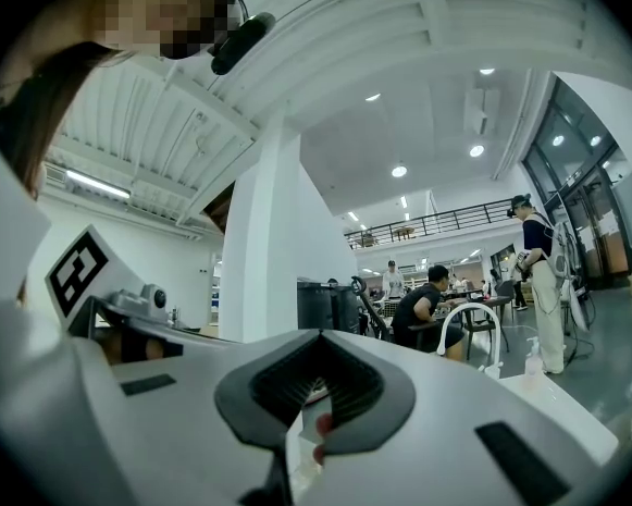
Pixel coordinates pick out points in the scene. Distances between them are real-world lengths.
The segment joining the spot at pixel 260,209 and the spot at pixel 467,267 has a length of 638 cm.
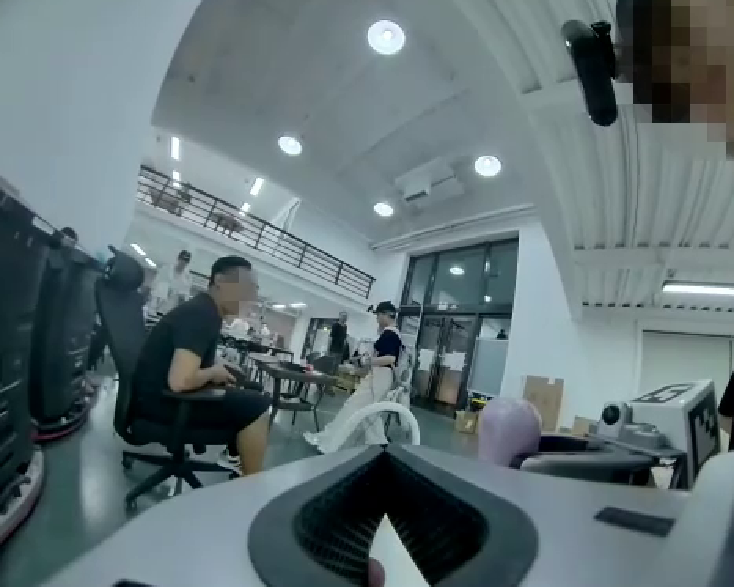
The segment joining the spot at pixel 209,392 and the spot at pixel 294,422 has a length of 182 cm.
